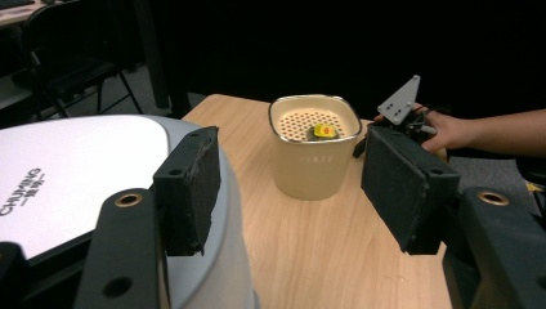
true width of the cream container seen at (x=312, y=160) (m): 0.12
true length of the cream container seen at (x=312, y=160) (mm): 185
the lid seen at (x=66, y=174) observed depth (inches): 7
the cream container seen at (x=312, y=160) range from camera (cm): 42
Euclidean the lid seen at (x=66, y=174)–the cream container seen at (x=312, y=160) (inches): 12
